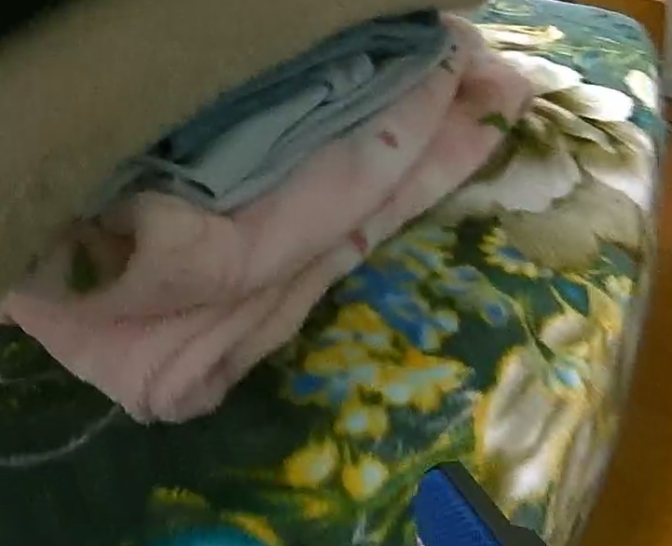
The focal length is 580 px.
Depth of the spot at column 64, row 45 from the viewer, in centimeters? Tell me briefly. -> I'd say 12.5 centimeters.
What is the distance between the spot at column 254, row 115 and the spot at column 363, row 36, measured point to point, in centimeters? Tell me briefly. -> Roughly 7.5 centimeters in a straight line.
depth of the spot at column 122, row 389
Report lengths in centimeters. Tell me briefly. -> 18.0 centimeters or so.
Estimate the camera's range to the spot at column 363, row 36. Report lengths in centimeters. Tell me briefly. -> It's 23.7 centimeters away.
Work out which of the spot at column 254, row 115 and the spot at column 243, row 69 is closer to the camera. Tell me briefly. -> That's the spot at column 243, row 69.
